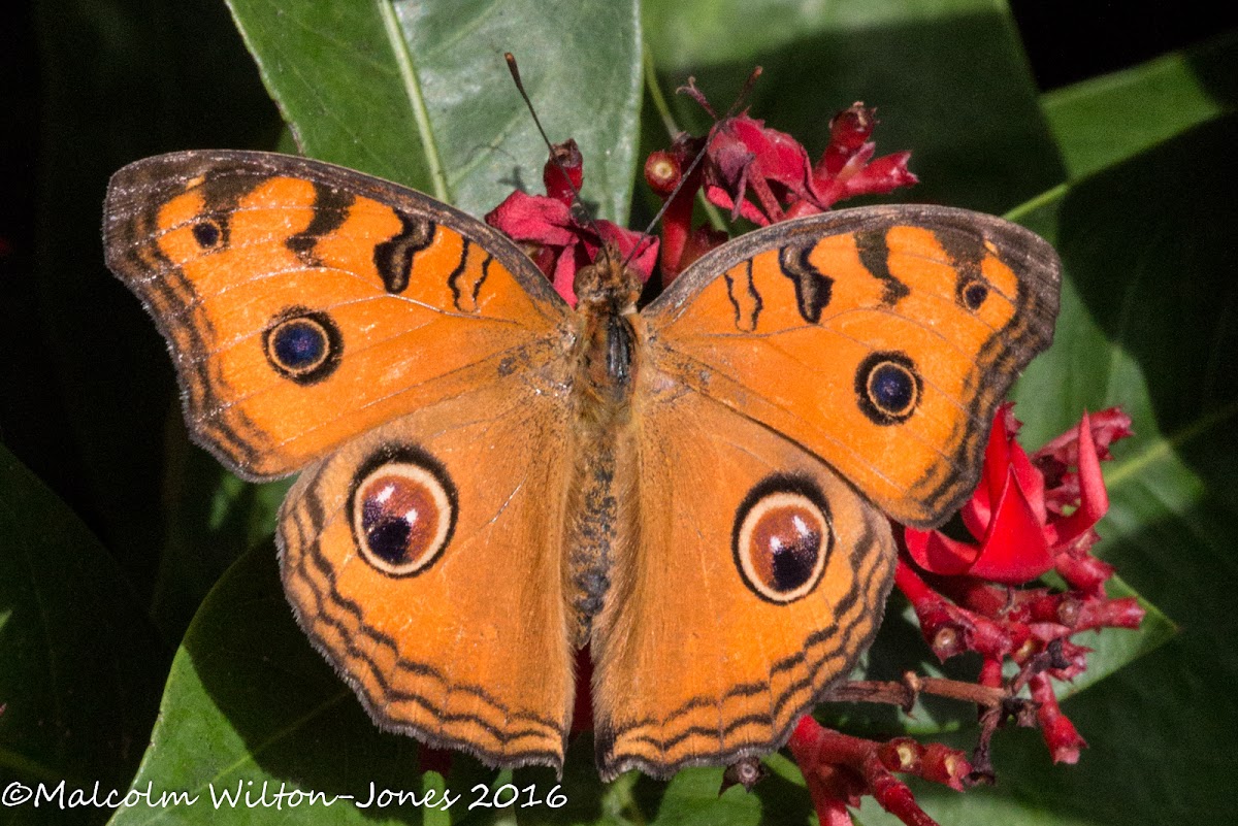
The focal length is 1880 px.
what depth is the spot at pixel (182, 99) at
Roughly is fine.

Looks like 14 cm.

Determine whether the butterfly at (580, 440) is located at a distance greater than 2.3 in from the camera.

Yep.

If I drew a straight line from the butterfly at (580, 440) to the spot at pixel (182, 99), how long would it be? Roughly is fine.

Approximately 4 cm.

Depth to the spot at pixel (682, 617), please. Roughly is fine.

Looks like 11 cm.

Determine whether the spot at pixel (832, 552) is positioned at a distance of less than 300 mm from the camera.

Yep.

